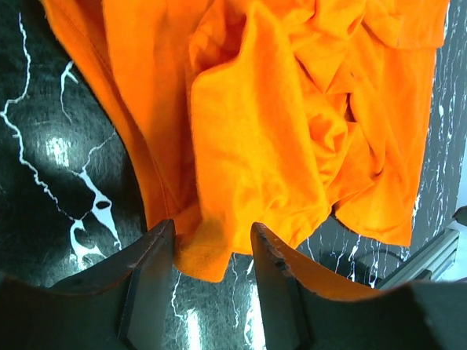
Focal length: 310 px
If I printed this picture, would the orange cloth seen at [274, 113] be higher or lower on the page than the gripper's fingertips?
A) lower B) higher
B) higher

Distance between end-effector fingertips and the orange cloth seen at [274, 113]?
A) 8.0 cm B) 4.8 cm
A) 8.0 cm

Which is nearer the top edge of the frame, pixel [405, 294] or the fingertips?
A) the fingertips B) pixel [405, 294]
A) the fingertips

